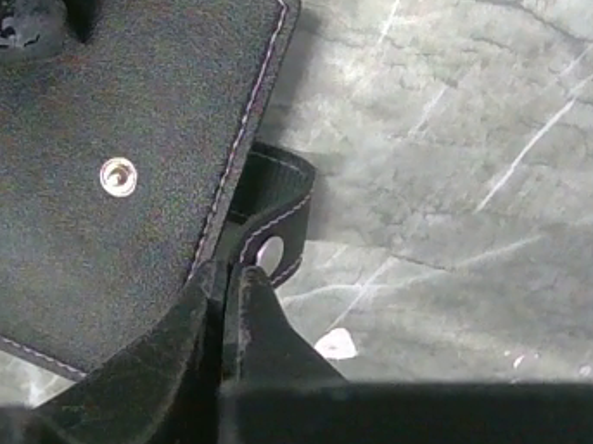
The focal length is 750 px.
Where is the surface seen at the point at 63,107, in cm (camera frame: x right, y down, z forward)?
(-5.2, -2.5, 16.4)

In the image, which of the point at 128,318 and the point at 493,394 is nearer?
the point at 493,394

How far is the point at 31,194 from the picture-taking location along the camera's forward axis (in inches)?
6.73

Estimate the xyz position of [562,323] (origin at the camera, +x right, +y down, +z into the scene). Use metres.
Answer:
(0.062, 0.024, 0.180)

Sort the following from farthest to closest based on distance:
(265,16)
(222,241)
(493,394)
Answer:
(222,241)
(265,16)
(493,394)

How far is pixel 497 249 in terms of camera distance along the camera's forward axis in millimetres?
176

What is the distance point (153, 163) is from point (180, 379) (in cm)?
8.4

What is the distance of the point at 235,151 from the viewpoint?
0.524 ft

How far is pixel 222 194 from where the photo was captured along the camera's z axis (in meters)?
0.163

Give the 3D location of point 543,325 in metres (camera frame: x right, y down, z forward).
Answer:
(0.058, 0.024, 0.180)

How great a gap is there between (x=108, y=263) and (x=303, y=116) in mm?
56

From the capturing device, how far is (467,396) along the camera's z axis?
3.4cm

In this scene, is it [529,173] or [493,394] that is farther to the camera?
[529,173]

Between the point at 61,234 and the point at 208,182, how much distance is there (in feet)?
0.127

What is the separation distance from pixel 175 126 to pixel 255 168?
2.3 centimetres

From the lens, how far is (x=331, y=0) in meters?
0.163

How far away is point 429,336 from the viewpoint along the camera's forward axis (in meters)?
0.187

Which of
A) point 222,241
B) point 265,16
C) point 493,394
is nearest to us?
point 493,394

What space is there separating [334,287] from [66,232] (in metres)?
0.066

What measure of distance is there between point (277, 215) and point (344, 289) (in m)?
0.029

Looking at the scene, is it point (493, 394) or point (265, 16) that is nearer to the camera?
point (493, 394)

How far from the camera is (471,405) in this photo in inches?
1.34

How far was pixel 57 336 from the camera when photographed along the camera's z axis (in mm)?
180
